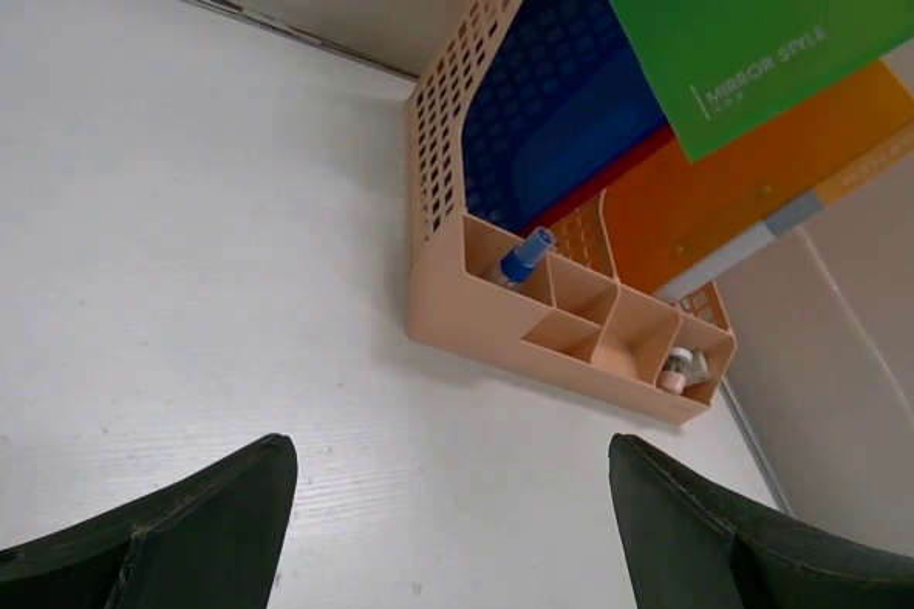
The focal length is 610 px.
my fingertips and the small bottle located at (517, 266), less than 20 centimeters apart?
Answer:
No.
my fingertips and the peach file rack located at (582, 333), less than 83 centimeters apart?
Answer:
Yes.
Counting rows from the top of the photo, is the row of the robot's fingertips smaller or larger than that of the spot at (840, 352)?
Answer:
Larger.
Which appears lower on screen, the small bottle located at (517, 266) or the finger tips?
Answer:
The finger tips.
